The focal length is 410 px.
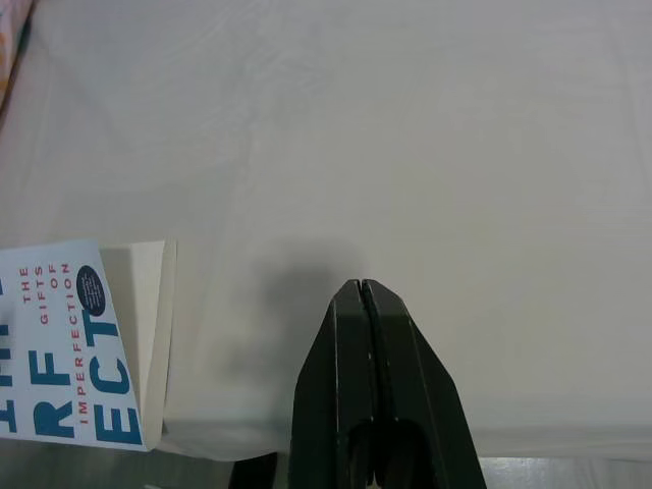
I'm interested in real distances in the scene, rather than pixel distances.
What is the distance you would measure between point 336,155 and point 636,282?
20.3 cm

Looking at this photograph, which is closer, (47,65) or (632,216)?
(632,216)

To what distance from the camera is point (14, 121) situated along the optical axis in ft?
1.395

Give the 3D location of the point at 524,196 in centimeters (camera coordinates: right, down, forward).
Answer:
(12.4, -2.8, 26.7)

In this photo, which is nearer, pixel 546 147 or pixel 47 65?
pixel 546 147

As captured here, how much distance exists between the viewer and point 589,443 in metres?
0.237

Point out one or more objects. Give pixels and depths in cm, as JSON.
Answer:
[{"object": "book", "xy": [61, 357], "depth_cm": 29.0}]

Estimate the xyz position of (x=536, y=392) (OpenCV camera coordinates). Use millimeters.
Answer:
(117, 86, 237)

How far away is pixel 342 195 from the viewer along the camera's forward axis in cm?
29.6

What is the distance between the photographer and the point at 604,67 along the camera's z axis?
28.4cm

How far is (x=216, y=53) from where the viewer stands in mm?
373

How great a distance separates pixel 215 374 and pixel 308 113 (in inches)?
8.04

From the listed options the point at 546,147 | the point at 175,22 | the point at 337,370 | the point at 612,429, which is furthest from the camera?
the point at 175,22

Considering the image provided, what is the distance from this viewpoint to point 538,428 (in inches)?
9.36

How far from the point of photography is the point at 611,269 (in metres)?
0.244

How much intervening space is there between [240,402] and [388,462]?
8.86 inches

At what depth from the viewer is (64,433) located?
291 mm

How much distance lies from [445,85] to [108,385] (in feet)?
1.034
